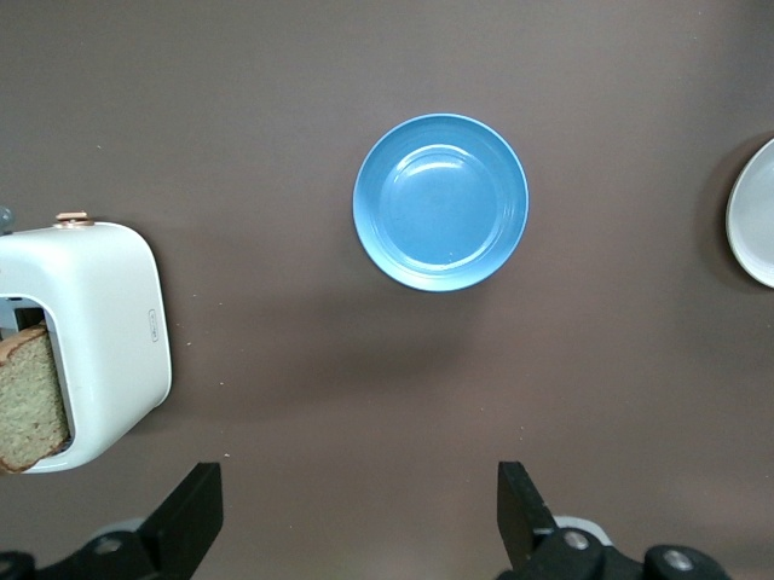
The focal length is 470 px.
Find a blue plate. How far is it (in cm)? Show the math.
Location: (442, 198)
Opposite edges: (440, 114), (440, 290)
Apparent size = 290 - 114 = 176 px
Actual size ~ 19.7 cm
Depth = focal length * actual size / apparent size = 470 * 19.7 / 176 = 52.6 cm
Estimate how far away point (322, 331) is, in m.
0.583
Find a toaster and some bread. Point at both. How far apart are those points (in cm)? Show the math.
Toaster: at (81, 274), depth ~ 41.9 cm
Bread: at (33, 419), depth ~ 40.0 cm
Difference across the image ~ 12.9 cm
Depth difference = 41.9 - 40.0 = 1.9 cm
Total distance = sqrt(difference across the image**2 + depth difference**2) = sqrt(12.9**2 + 1.9**2) = 13.0 cm
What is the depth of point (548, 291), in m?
0.579
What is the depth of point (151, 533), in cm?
11.4
